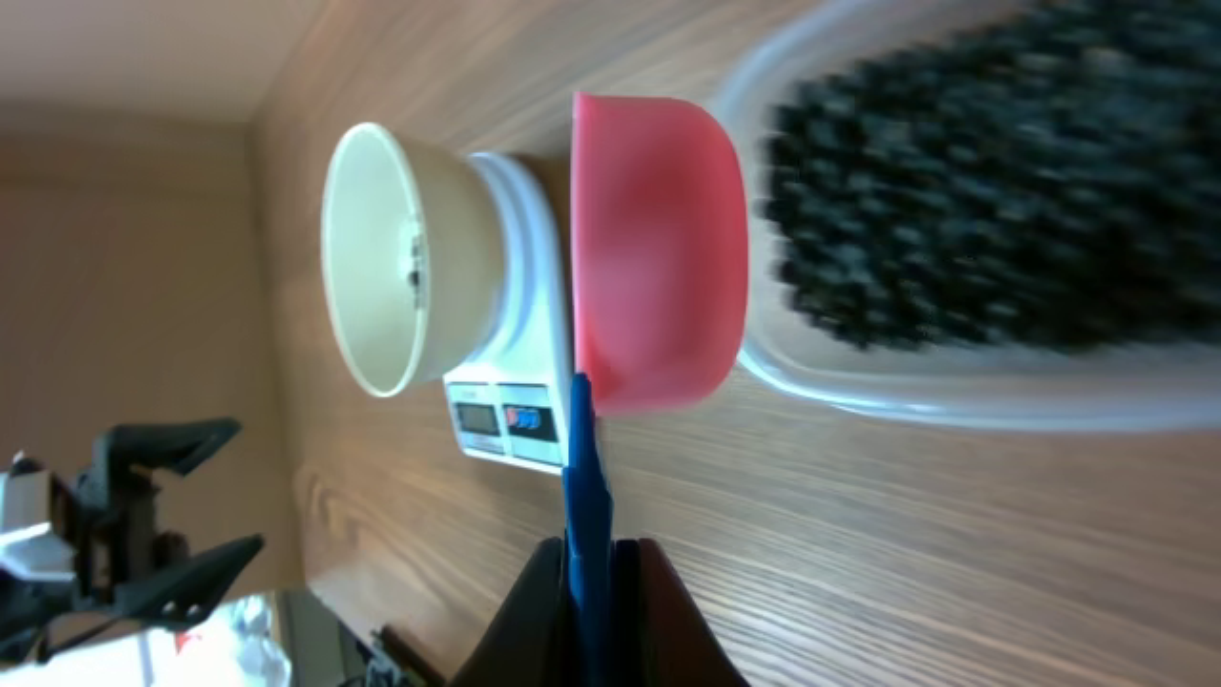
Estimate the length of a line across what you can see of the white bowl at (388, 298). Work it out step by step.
Physical size ≈ 13.5 cm
Edge pixels: (412, 142), (412, 382)
Apparent size = 382 - 142 = 240 px
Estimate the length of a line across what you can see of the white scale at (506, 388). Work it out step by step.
Physical size ≈ 21.2 cm
Edge pixels: (502, 461), (520, 164)
Apparent size = √((520 - 502)² + (461 - 164)²) = 298 px
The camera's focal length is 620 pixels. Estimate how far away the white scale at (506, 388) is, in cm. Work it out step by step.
Distance from the camera = focal length × physical size / apparent size = 620 × 21.2 / 298 = 44.1 cm
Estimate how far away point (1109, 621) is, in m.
0.20
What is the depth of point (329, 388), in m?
0.83
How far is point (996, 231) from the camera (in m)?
0.17
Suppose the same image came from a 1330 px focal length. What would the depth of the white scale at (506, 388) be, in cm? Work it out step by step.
Distance from the camera = focal length × physical size / apparent size = 1330 × 21.2 / 298 = 94.6 cm
